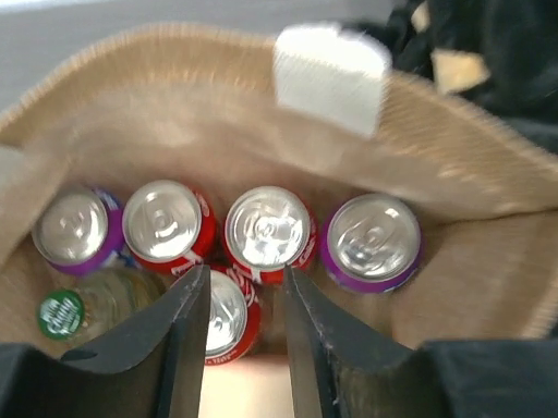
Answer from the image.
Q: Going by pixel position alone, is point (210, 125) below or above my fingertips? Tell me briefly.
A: Point (210, 125) appears above the fingertips in the image.
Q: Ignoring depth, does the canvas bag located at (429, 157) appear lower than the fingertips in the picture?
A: No.
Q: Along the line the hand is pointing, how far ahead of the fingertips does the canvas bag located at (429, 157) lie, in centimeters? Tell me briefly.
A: 3.1 cm from the fingertips.
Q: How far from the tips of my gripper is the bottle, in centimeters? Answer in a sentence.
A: I'd put it at 12.1 cm.
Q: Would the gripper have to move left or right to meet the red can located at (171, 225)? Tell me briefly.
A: Left, that's it.
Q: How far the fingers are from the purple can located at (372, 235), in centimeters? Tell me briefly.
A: 14.2 cm in a straight line.
